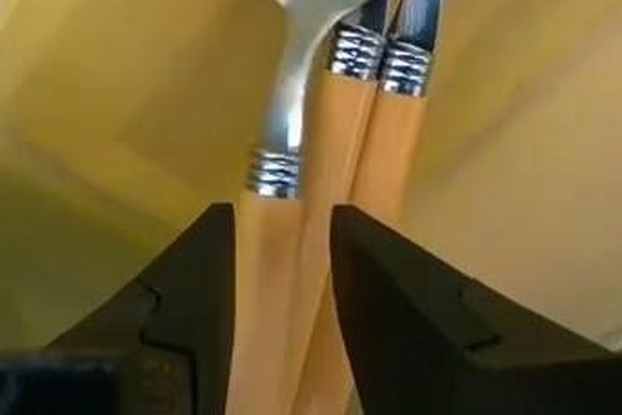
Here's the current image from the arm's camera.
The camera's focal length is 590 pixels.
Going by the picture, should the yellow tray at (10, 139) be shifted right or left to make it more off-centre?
Left

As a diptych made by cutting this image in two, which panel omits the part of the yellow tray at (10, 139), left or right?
Right

